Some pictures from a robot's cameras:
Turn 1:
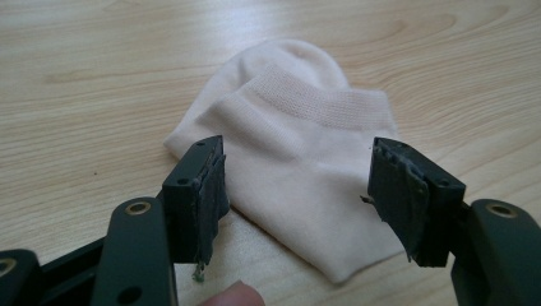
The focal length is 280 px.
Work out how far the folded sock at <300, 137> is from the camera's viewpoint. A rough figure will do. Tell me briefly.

Maybe 11cm.

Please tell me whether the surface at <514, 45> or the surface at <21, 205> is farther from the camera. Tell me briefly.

The surface at <514, 45> is the more distant one.

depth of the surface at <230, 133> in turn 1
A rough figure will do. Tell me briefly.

That's 11cm.

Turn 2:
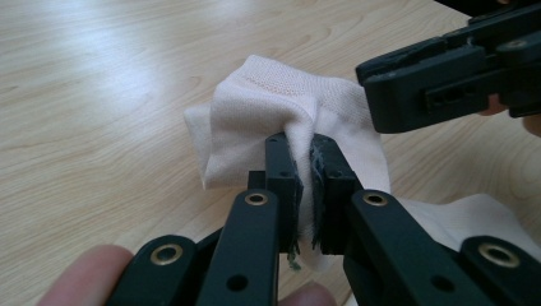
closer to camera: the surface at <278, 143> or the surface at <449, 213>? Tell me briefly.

The surface at <278, 143> is closer.

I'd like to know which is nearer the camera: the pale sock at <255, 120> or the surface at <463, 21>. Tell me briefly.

The pale sock at <255, 120> sits closer.

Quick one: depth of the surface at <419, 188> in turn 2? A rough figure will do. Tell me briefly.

18cm or so.

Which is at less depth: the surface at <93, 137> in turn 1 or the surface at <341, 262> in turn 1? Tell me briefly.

It looks like the surface at <341, 262> in turn 1 is nearer.

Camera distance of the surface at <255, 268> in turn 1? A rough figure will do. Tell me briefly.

Looks like 10cm.

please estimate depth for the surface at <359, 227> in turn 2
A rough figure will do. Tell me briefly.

I'd estimate 7cm.

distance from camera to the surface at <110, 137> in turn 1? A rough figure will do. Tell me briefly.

Roughly 12cm from the viewpoint.

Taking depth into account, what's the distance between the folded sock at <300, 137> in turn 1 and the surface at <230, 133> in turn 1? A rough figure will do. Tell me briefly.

3cm

